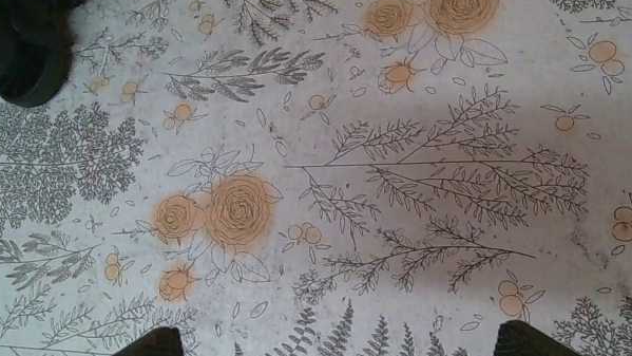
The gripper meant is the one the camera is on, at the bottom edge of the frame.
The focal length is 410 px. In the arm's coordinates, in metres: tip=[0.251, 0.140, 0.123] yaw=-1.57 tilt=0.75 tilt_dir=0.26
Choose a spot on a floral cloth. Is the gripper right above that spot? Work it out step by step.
Floral cloth: at (330, 163)
Going straight down, the gripper lands at: (390, 325)
Gap right in the image: about -0.029 m
Gap up in the image: about 0.087 m
Image right, in the arm's axes = (cos(yaw), sin(yaw)) = (cos(-1.57), sin(-1.57)) = (0.001, -1.000)
Image up, in the arm's axes = (-sin(yaw), cos(yaw)) = (1.000, 0.001)
Move = gap right * image right + gap up * image up = -0.029 * (0.001, -1.000) + 0.087 * (1.000, 0.001) = (0.087, 0.029) m
New position = tip + move = (0.251, 0.140) + (0.087, 0.029) = (0.338, 0.169) m
Length of the move = sqrt(0.087^2 + 0.029^2) = 0.092 m
Lined up (within 0.02 m)? 0.092 >= 0.02, so no
